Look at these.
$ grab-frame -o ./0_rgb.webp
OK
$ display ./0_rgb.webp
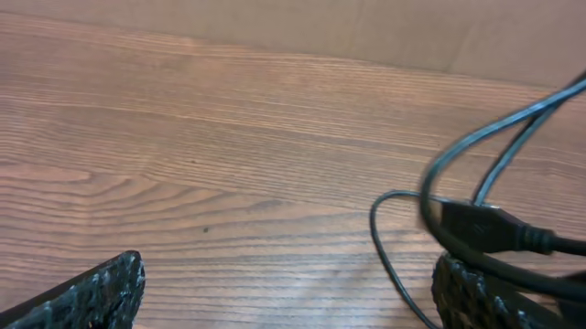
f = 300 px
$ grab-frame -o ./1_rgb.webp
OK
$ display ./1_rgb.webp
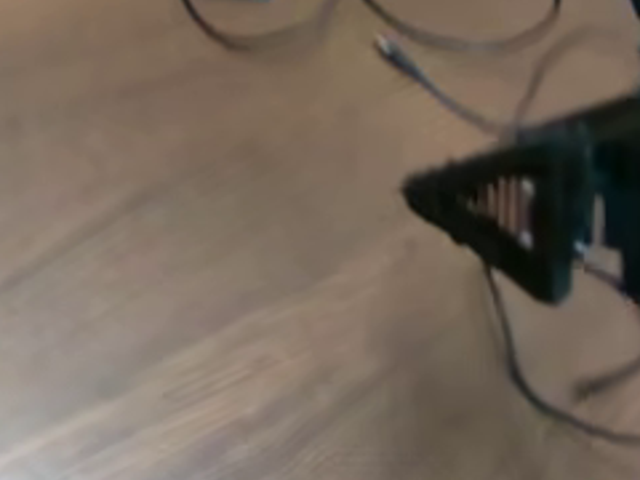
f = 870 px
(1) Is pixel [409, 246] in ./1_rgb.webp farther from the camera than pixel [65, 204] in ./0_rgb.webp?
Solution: Yes.
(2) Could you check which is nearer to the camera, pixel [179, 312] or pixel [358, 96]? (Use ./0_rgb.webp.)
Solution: pixel [179, 312]
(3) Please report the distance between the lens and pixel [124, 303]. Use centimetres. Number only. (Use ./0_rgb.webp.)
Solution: 8.3
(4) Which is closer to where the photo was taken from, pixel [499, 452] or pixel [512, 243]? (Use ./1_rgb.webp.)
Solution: pixel [512, 243]
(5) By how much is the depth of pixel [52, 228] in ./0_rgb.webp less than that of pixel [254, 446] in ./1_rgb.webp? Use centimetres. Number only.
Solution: 26.9
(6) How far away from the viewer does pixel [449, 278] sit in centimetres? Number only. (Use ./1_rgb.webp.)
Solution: 65.1
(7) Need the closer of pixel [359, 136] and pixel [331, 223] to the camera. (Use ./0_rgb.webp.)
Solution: pixel [331, 223]
